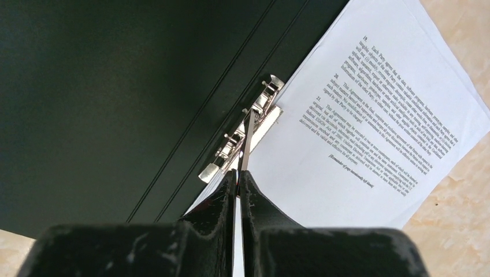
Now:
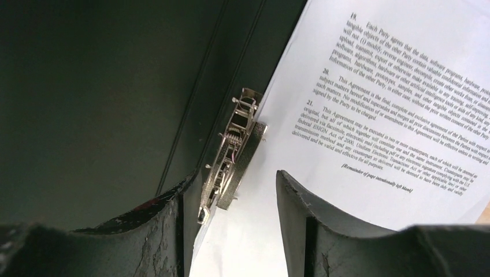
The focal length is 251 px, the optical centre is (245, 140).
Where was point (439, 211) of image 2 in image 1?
[387, 206]
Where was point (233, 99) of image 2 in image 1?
[262, 82]
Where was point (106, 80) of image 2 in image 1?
[157, 37]
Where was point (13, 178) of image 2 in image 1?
[33, 110]
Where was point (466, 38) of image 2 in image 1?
[431, 76]
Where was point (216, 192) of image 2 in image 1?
[225, 160]
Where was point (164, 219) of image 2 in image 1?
on the gripper
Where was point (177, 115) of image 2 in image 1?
[211, 84]
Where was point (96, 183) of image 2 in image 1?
[117, 132]
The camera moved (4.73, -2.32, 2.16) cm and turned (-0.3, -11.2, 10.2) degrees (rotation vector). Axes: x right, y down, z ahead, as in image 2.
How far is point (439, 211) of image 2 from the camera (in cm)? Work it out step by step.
Same point in image 1: (387, 206)
Lens distortion: small
Without the rotation = (387, 206) rotated by (0.3, 11.2, -10.2) degrees = (472, 180)
Disparity in x = 472 - 439 = 33 px
Pixels from centre = 472 - 245 = 227 px
Depth = (focal length * move right - pixels from centre * move ahead) / disparity = (251 * 4.73 - 227 * 2.16) / 33 = (1187.23 - 490.32) / 33 = 696.91 / 33 = 21.1 cm
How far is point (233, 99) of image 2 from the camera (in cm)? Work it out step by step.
Same point in image 1: (262, 82)
Lens distortion: small
Without the rotation = (262, 82) rotated by (0.3, 11.2, -10.2) degrees = (301, 72)
Disparity in x = 301 - 233 = 68 px
Pixels from centre = 301 - 245 = 56 px
Depth = (focal length * move right - pixels from centre * move ahead) / disparity = (251 * 4.73 - 56 * 2.16) / 68 = (1187.23 - 120.96) / 68 = 1066.27 / 68 = 15.7 cm
